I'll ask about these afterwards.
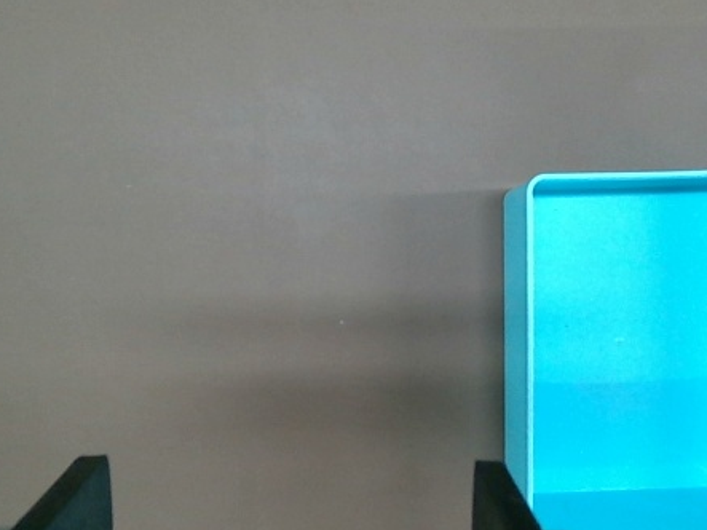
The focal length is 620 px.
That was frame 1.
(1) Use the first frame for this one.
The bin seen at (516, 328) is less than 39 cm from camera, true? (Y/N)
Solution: N
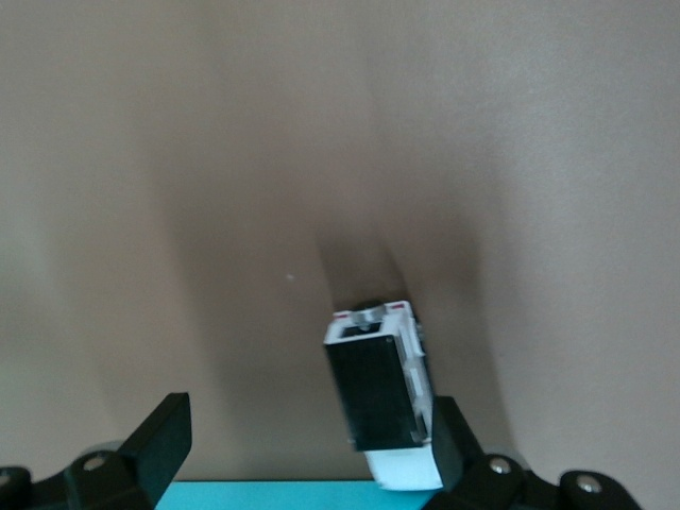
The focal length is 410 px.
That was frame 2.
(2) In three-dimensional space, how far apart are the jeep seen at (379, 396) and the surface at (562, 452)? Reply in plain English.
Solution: That's roughly 13.3 cm.
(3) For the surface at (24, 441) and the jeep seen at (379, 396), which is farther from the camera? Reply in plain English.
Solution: The surface at (24, 441) is more distant.
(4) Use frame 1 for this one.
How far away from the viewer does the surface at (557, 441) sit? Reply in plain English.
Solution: It's about 61.4 cm away.
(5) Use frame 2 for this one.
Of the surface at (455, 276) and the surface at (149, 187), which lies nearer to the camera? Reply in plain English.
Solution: The surface at (455, 276) is nearer.
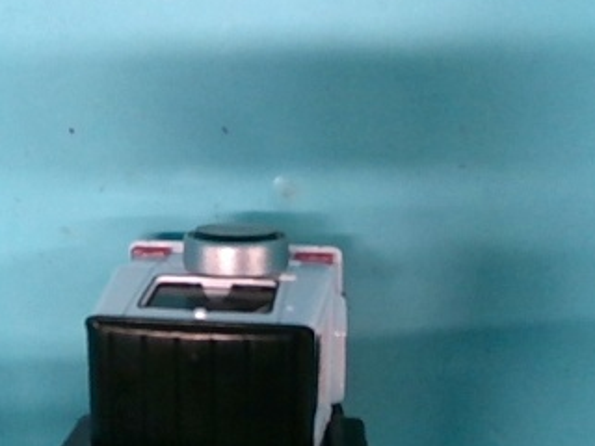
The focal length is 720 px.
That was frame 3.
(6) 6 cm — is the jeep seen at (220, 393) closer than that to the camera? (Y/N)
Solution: N
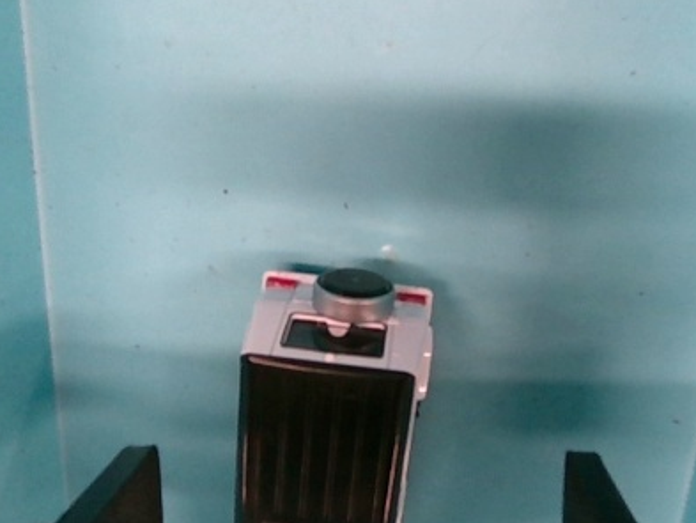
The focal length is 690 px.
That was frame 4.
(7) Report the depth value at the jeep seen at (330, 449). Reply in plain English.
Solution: The depth is 17.7 cm.
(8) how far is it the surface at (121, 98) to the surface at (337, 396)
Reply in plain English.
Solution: approx 10.9 cm
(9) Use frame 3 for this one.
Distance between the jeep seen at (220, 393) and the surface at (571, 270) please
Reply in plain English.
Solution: They're about 10.2 cm apart.
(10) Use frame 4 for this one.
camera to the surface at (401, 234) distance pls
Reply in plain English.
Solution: It's roughly 21.2 cm from the lens.
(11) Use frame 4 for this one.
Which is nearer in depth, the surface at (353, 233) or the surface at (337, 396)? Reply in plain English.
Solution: I'd say the surface at (337, 396).
